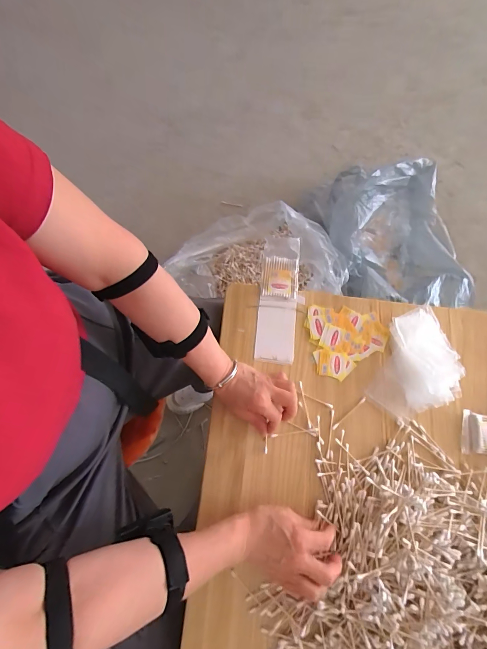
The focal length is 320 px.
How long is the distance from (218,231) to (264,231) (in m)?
0.143

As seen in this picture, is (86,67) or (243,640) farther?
(86,67)

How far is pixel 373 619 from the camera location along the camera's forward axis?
1.238ft

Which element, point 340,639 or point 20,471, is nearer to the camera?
point 20,471

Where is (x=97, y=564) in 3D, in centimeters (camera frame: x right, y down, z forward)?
(-13.7, 22.5, 30.3)

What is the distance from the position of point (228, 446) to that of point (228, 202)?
0.977 m

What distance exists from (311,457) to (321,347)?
16.3cm

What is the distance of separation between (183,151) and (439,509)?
1.477m

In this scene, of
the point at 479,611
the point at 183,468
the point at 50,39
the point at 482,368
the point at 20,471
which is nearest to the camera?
the point at 20,471

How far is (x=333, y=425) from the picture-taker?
1.563ft

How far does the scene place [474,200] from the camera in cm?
118.2

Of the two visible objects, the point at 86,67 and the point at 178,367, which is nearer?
the point at 178,367

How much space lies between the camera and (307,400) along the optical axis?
48.8cm

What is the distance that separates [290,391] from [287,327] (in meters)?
0.112

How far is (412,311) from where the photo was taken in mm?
506

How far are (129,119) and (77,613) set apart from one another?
5.273ft

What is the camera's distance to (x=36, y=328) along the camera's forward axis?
9.73 inches

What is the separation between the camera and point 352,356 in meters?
0.508

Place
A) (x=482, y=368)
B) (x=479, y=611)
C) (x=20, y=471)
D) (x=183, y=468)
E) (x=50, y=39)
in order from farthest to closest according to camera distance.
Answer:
1. (x=50, y=39)
2. (x=183, y=468)
3. (x=482, y=368)
4. (x=479, y=611)
5. (x=20, y=471)

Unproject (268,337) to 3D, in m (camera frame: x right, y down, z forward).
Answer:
(0.040, 0.021, 0.510)

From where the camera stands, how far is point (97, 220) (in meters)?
0.302

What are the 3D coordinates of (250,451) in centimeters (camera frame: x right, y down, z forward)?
(1.0, 18.8, 47.6)

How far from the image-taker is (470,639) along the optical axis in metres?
0.382
